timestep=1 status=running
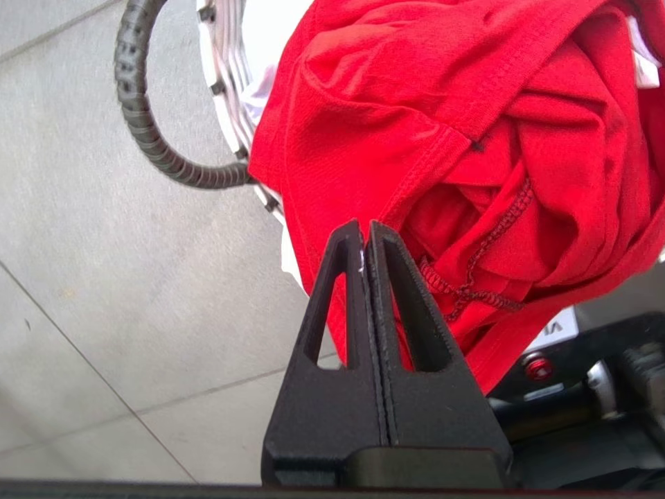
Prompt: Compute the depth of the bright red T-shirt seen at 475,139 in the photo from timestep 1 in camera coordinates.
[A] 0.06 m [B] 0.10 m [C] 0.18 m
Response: [C] 0.18 m

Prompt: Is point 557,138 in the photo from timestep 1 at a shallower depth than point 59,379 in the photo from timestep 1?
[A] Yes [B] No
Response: [A] Yes

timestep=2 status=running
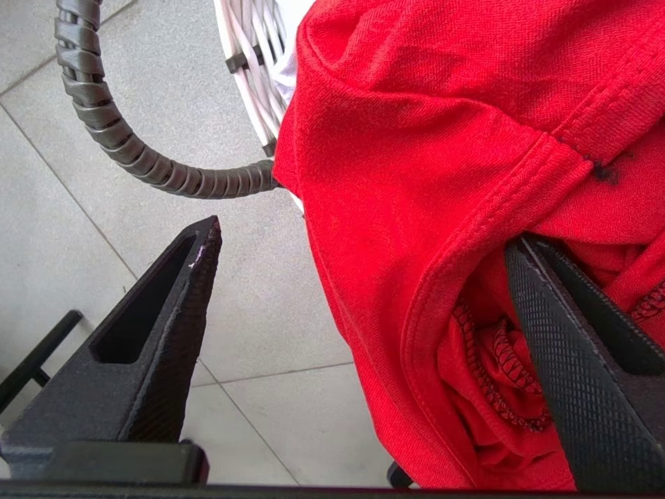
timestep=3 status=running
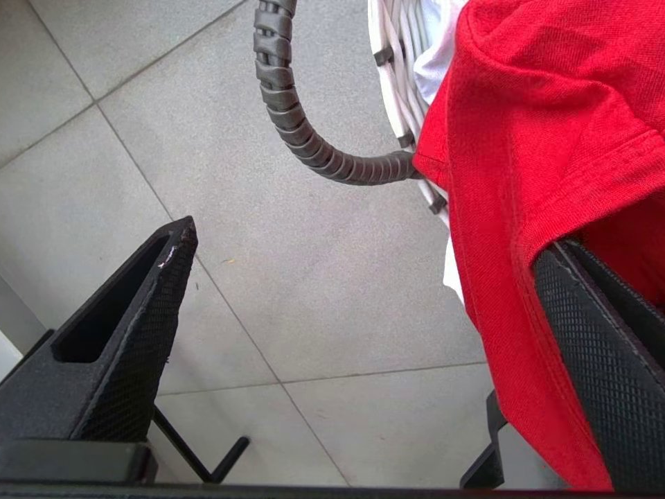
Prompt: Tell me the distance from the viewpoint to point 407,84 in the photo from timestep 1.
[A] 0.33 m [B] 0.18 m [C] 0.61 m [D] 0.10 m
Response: [B] 0.18 m

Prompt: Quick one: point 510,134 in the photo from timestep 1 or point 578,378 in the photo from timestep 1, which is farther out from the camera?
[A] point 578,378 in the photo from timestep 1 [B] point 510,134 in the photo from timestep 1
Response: [A] point 578,378 in the photo from timestep 1

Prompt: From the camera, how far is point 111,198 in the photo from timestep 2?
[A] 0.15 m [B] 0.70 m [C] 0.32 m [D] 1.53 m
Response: [B] 0.70 m

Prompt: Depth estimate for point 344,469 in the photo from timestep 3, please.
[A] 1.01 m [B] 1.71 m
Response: [A] 1.01 m

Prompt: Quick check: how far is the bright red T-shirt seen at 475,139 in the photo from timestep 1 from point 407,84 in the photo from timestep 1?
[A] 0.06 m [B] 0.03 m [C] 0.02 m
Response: [B] 0.03 m

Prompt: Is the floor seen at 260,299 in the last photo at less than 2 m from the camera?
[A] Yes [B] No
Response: [A] Yes

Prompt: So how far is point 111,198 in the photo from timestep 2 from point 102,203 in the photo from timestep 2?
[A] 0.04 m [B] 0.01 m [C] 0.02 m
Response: [C] 0.02 m

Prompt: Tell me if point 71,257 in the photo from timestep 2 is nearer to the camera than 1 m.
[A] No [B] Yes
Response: [B] Yes

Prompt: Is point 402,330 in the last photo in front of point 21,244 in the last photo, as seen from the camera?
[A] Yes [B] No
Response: [A] Yes

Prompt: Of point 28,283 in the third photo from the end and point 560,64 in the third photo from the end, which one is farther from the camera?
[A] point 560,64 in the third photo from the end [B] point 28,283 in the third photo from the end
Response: [B] point 28,283 in the third photo from the end

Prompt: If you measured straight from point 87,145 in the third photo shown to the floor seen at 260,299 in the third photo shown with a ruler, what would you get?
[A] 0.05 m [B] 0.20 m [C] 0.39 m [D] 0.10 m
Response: [C] 0.39 m

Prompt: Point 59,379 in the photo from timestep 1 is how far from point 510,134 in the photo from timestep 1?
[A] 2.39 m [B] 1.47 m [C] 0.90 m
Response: [C] 0.90 m

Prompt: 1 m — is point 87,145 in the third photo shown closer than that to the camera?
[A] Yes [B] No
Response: [A] Yes

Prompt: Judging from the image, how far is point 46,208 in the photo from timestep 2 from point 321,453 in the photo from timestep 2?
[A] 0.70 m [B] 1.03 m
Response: [A] 0.70 m

